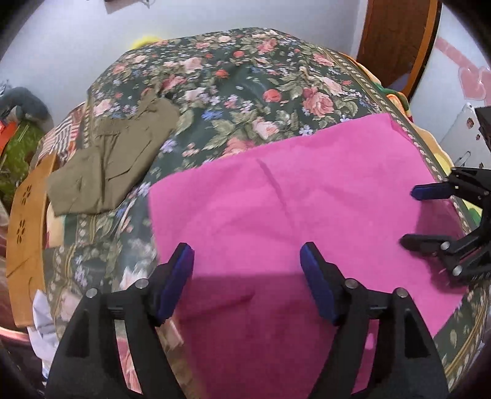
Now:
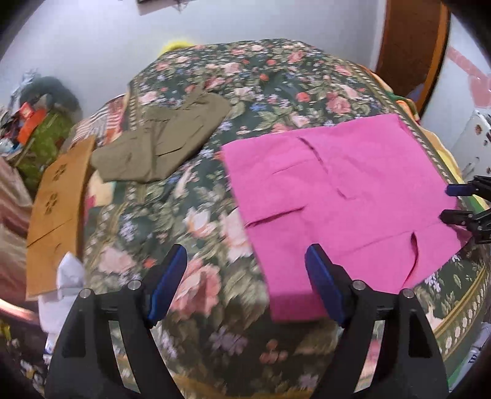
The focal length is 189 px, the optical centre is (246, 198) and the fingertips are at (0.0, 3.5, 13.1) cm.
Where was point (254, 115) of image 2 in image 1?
[206, 126]
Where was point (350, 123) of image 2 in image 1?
[332, 129]
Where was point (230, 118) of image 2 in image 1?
[175, 134]
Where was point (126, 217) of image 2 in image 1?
[77, 261]
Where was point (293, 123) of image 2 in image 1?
[257, 134]
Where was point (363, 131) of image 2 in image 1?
[349, 139]
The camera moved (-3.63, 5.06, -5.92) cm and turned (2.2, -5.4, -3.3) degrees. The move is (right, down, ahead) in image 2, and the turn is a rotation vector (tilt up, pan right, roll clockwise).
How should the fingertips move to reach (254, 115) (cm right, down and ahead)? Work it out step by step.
In image 1: (206, 126)
Lens distortion: too large to triangulate
Estimated depth ~ 28.0 cm
Right of the camera ~ 1.3 cm
Down from the camera ~ -13.1 cm
From the fingertips = (right, down, depth) - fingertips = (1.3, -13.1, 28.0) - (0.0, 3.5, 13.1) = (1.3, -16.6, 14.9) cm
If I closed now, would that point be between the fingertips? no
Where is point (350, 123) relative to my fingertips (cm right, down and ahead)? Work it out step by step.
In image 1: (332, 129)
Lens distortion: too large to triangulate
Estimated depth ~ 25.2 cm
Right of the camera ~ 16.6 cm
Down from the camera ~ -11.9 cm
From the fingertips = (right, down, depth) - fingertips = (16.6, -11.9, 25.2) - (0.0, 3.5, 13.1) = (16.6, -15.4, 12.1) cm
If I closed now, would that point be between the fingertips? no
